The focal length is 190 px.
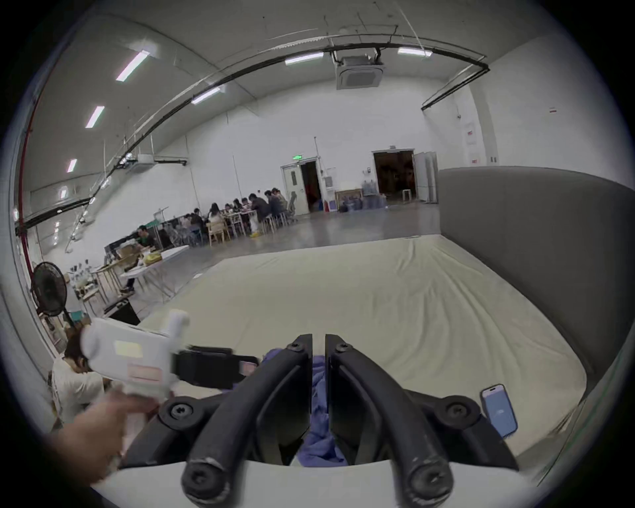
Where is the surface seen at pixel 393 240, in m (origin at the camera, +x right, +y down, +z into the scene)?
(0.581, -0.106, 1.361)

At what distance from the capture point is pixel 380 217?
15.512ft

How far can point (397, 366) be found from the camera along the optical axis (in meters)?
0.424

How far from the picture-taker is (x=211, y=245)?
5154 millimetres

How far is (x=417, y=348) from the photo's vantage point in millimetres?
460

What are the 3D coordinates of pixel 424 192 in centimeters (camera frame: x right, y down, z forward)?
(381.4, -219.3, 578.0)

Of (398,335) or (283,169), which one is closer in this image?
(398,335)

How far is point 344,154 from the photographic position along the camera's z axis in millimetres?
6217

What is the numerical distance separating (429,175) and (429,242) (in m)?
5.756

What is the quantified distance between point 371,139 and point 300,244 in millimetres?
5134

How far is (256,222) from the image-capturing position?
4906 mm

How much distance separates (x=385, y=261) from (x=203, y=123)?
31.125 feet

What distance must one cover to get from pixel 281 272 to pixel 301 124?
22.529 feet

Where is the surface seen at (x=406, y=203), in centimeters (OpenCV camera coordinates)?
(320.3, -181.9, 611.9)

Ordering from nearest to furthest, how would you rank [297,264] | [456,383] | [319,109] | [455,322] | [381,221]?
[456,383], [455,322], [297,264], [381,221], [319,109]

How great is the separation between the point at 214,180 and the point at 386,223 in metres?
7.200

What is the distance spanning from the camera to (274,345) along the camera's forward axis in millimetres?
589

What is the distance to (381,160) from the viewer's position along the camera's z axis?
6.388 m

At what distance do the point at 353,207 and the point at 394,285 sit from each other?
5.771m

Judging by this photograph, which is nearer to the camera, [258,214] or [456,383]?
[456,383]

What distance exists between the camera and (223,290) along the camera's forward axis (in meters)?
1.041

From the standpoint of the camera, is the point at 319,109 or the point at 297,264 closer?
the point at 297,264

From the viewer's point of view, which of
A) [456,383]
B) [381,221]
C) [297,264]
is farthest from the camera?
[381,221]
